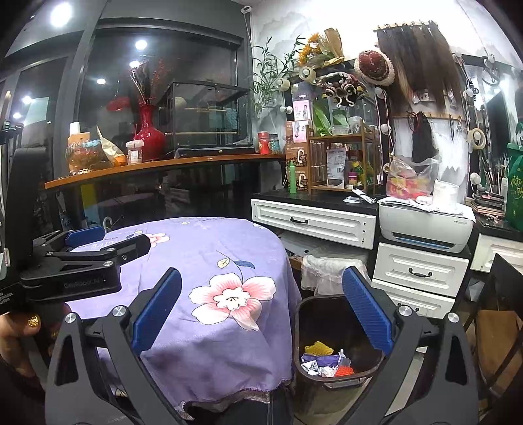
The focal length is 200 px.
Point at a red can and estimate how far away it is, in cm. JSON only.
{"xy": [264, 138], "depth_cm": 133.4}
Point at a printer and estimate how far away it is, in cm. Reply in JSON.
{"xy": [407, 222], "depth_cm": 59.4}
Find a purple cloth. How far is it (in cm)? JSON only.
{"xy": [233, 264], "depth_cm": 45.0}
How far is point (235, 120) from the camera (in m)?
1.63
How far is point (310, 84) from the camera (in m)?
1.20
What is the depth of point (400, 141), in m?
0.88
